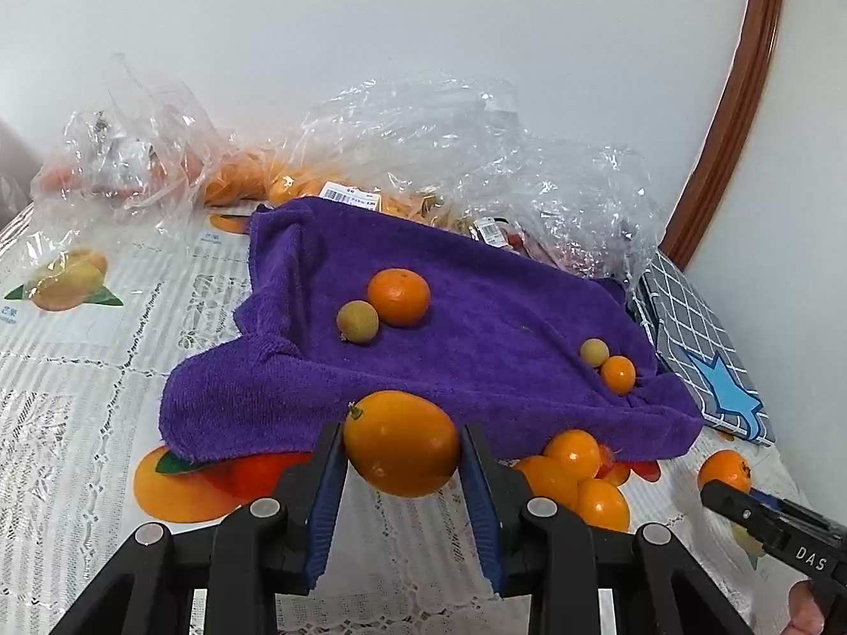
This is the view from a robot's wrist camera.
The width across the oval kumquat works out to 3.5 centimetres.
The vector from the rumpled purple towel at [472, 325] to the oval kumquat at [400, 443] has a length of 20.1 centimetres.
Relative to the camera, the oval kumquat sits at a depth of 10.6 centimetres.
